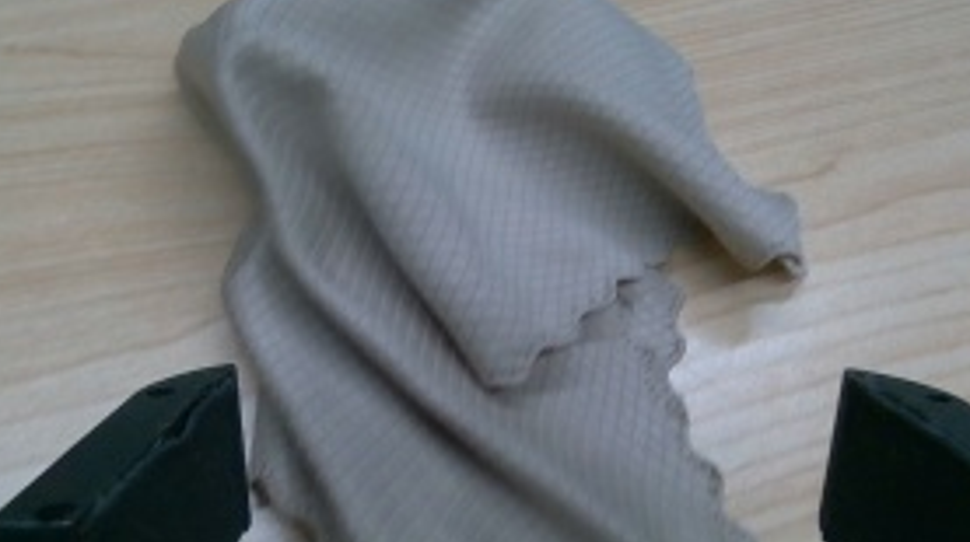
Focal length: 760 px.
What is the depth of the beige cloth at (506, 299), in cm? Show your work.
Real span ≈ 12.1 cm
Opposite edges: (247, 346), (795, 247)
Span in pixels = sqrt((795 - 247)^2 + (346 - 247)^2) = 557 px
Depth = focal length * real span / span in pixels = 760 * 12.1 / 557 = 16.5 cm
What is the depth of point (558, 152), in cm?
17.6
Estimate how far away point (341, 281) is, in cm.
15.1
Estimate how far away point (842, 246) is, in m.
0.18
